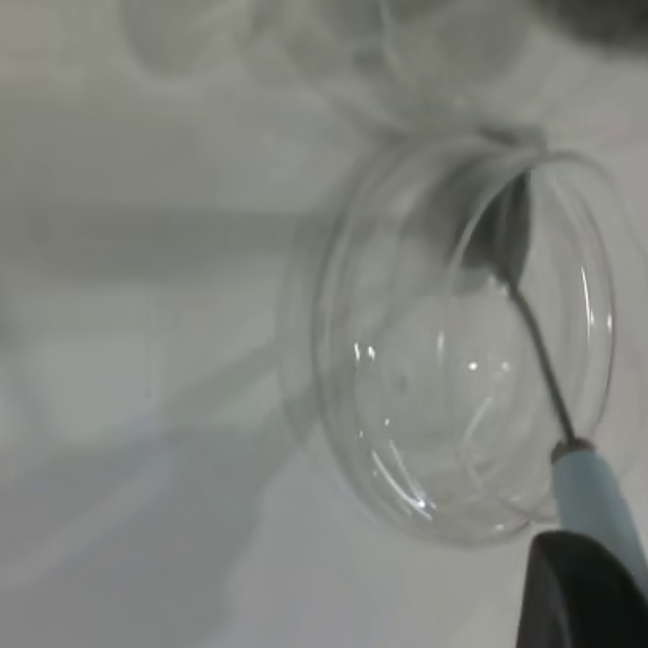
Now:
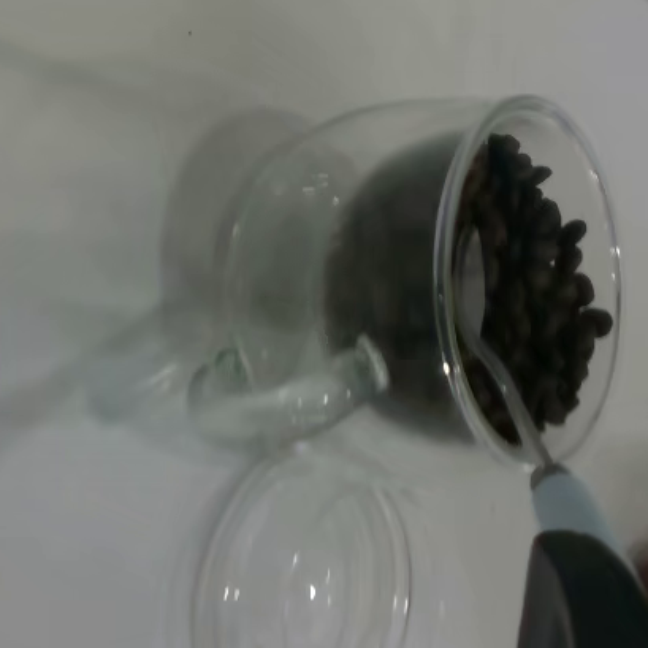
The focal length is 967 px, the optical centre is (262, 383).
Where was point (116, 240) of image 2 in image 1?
out of view
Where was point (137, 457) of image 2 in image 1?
[216, 126]
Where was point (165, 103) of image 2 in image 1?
out of view
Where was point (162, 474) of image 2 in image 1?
[256, 154]
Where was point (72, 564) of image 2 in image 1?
[138, 275]
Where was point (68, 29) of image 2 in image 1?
out of view
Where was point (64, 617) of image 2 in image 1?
[135, 346]
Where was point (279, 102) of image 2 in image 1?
out of view
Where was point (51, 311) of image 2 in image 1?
out of view
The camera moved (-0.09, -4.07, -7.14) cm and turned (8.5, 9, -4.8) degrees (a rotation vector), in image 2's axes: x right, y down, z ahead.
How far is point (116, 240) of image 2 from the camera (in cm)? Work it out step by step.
Match in image 1: out of view, so can't triangulate
Estimated depth ≈ 24.3 cm
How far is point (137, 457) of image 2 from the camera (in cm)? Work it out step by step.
Match in image 1: (216, 126)
Lens distortion: small
Without the rotation = (216, 126) rotated by (-8.5, -9, 4.8) degrees = (80, 262)
Shift in y = 262 - 457 = -195 px
Pixels from centre = 262 - 383 = -121 px
Depth = (focal length × move down - pixels from centre × move ahead) / shift = (967 × (-4.07) - (-121) × (-7.14)) / (-195) = (-3935.69 - 863.94) / (-195) = -4799.63 / (-195) = 24.6 cm
